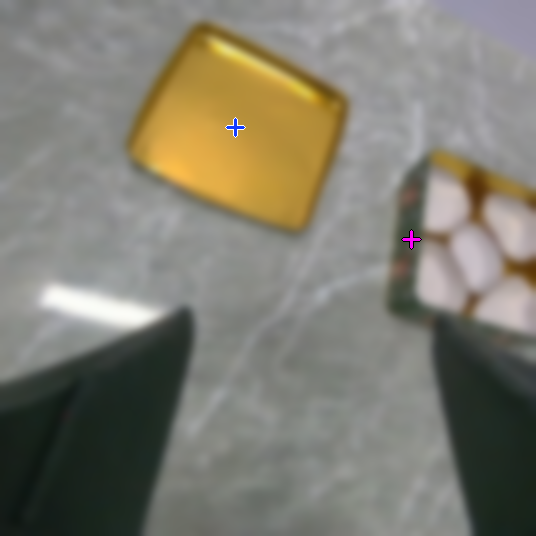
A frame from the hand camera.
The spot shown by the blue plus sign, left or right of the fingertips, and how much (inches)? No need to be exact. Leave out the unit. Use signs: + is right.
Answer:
-4
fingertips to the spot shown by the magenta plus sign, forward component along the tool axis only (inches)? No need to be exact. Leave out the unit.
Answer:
8
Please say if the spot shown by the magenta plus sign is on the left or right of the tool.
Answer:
right
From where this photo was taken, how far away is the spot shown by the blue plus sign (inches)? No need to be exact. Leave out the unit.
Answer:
17
